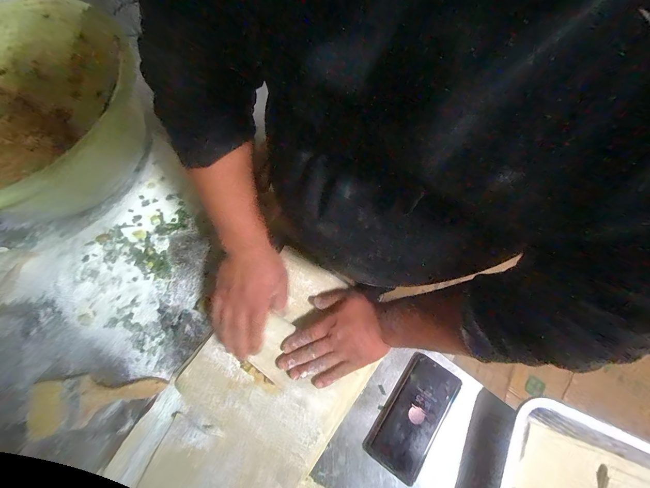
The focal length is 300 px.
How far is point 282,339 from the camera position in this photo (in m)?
0.463

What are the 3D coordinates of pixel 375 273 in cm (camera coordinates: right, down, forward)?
(7.2, 4.2, 42.7)

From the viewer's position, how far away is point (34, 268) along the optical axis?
537 millimetres

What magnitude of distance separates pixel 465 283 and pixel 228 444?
0.407 meters

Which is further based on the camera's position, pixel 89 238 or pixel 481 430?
pixel 89 238

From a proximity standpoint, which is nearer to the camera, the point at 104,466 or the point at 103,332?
the point at 104,466

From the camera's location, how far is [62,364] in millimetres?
482

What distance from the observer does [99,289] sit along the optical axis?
1.704ft

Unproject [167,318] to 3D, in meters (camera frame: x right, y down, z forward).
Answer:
(-0.265, 0.125, 0.503)

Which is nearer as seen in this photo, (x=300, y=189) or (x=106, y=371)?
(x=300, y=189)

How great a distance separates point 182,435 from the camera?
446mm

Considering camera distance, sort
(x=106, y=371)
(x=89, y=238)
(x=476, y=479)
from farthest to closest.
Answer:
(x=89, y=238)
(x=106, y=371)
(x=476, y=479)

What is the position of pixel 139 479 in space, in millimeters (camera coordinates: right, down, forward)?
(-265, 335, 427)

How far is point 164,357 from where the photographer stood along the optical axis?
1.582 feet

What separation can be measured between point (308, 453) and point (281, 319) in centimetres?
19.0

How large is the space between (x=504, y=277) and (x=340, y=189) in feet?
0.755

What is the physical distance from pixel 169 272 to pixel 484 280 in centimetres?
49.8

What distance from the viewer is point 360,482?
0.423 metres

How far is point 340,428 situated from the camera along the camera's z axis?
17.50 inches

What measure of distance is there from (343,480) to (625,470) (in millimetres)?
380

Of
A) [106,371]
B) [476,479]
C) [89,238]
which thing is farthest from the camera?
[89,238]

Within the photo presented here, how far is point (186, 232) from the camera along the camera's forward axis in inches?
21.99

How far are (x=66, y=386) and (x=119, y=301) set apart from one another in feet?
0.451
